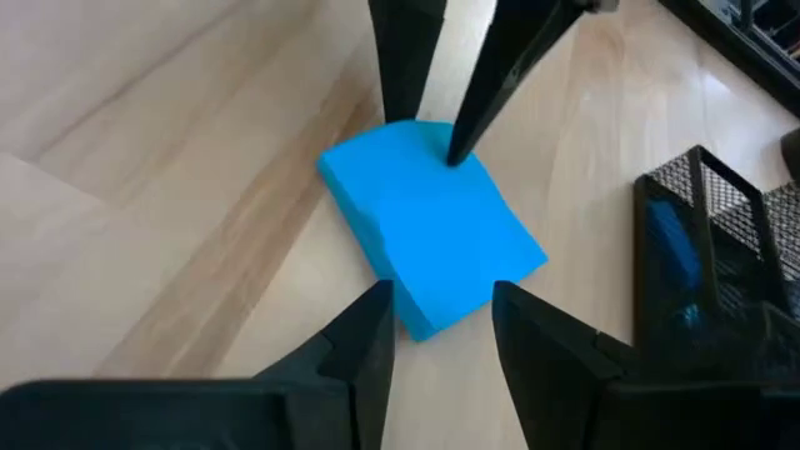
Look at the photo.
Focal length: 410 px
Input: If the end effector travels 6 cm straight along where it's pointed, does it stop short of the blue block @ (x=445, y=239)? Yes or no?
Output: No
